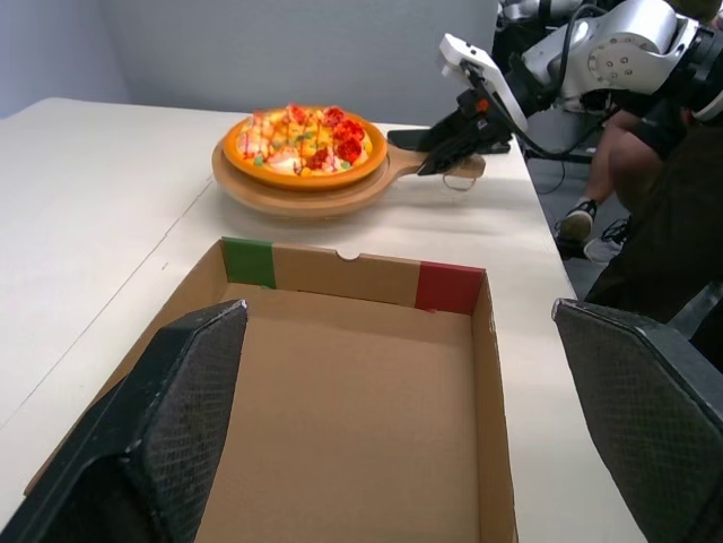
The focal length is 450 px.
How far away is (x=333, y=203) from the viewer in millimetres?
408

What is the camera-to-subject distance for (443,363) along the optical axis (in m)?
0.321

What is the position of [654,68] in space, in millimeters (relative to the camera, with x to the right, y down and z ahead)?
(230, -160, 346)

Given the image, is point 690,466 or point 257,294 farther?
point 257,294

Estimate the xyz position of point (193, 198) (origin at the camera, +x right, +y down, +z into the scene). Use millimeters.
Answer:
(-184, -79, 484)

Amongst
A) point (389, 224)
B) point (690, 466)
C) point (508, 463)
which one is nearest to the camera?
point (690, 466)

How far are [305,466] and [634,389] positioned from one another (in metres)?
0.217

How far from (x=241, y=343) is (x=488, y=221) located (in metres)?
0.411

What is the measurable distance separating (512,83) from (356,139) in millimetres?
157

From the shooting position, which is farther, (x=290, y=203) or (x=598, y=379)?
(x=290, y=203)

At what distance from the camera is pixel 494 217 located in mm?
475

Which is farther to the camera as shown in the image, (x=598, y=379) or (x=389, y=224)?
(x=389, y=224)

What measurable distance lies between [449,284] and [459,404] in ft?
0.311

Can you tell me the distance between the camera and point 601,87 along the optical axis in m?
0.380

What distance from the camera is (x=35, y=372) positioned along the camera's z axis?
30.2cm

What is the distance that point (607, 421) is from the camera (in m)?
0.080

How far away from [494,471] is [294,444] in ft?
0.374

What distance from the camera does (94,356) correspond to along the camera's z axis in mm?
316

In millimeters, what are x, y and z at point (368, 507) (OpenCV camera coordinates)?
(3, 128, 240)

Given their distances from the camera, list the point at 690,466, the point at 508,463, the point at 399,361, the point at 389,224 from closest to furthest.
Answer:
1. the point at 690,466
2. the point at 508,463
3. the point at 399,361
4. the point at 389,224

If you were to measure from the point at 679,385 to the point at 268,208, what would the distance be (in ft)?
1.223

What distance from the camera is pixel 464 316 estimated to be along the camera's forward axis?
0.360 m

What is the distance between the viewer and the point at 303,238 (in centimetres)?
43.2
